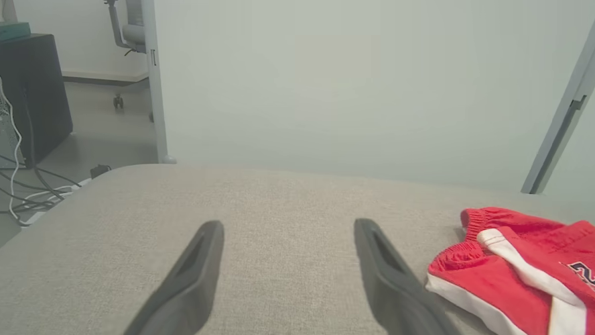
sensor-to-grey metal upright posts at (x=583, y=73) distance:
30.4 in
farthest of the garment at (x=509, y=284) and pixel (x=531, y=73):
pixel (x=531, y=73)
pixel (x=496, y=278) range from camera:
11.0 in
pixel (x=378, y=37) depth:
30.2 in
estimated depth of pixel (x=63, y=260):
12.6 in
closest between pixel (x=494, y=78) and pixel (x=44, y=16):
pixel (x=494, y=78)
